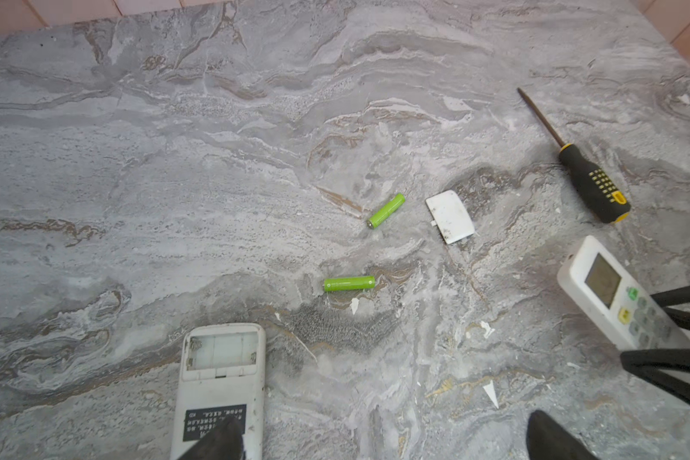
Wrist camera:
**If something struck the open remote on its right as seen in the photo, would the open remote move toward the edge or the middle of the frame?**
The edge.

**A vertical partition drawn in the image halfway between the green battery located at 349,283 and the open remote splits the picture in two. Which part holds the open remote: left or right?**
Left.

